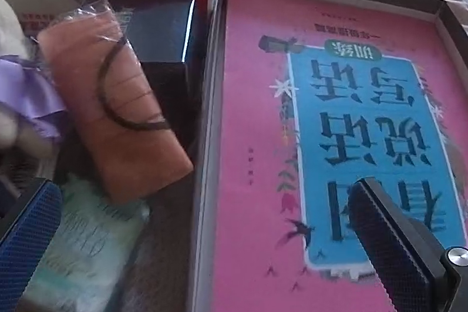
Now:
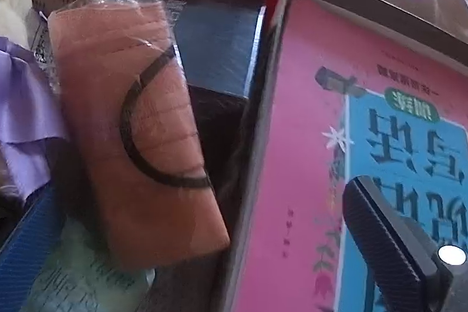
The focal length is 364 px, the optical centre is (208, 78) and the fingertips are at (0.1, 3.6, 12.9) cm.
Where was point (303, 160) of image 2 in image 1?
[255, 110]
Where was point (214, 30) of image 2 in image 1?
[158, 22]
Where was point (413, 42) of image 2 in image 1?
out of view
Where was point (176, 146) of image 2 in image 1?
[138, 102]
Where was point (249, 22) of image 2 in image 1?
[183, 11]
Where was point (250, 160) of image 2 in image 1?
[203, 113]
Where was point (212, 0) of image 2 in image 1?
[158, 3]
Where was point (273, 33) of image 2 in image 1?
[211, 17]
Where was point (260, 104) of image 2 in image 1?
[204, 69]
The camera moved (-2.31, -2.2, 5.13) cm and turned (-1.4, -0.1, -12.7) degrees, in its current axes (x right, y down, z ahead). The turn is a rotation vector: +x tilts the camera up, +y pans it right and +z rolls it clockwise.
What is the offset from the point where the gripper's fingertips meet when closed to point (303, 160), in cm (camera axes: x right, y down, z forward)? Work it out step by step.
Same point in image 1: (255, 110)
Lens distortion: small
With the camera's turn undone = (255, 110) rotated by (1.4, 0.1, 12.7) degrees = (248, 111)
Shift in x = 248 - 303 = -55 px
Pixels from centre = 248 - 208 = 40 px
Depth = (focal length × move right - pixels from centre × move ahead) / shift = (364 × (-2.31) - 40 × 5.13) / (-55) = (-840.84 - 205.2) / (-55) = -1046.04 / (-55) = 19.0 cm
Right of the camera ≈ 5.2 cm
Down from the camera ≈ 4.5 cm
From the fingertips = (right, down, depth) - fingertips = (5.2, 4.5, 19.0) - (0.1, 3.6, 12.9) = (5.1, 0.9, 6.1) cm
Between the fingers? no
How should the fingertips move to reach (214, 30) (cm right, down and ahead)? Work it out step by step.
Same point in image 1: (158, 22)
Lens distortion: small
With the camera's turn undone = (158, 22) rotated by (1.4, 0.1, 12.7) degrees = (173, 3)
Shift in x = 173 - 214 = -41 px
Pixels from centre = 173 - 208 = -35 px
Depth = (focal length × move right - pixels from centre × move ahead) / shift = (364 × (-2.31) - (-35) × 5.13) / (-41) = (-840.84 - (-179.55)) / (-41) = -661.29 / (-41) = 16.1 cm
Right of the camera = (x - centre x) × depth / focal length = (214 - 208) × 16.1 / 364 = 0.3 cm
Down from the camera = (y - centre y) × depth / focal length = (30 - 78) × 16.1 / 364 = -2.1 cm
From the fingertips = (right, down, depth) - fingertips = (0.3, -2.1, 16.1) - (0.1, 3.6, 12.9) = (0.2, -5.7, 3.2) cm
Between the fingers? no
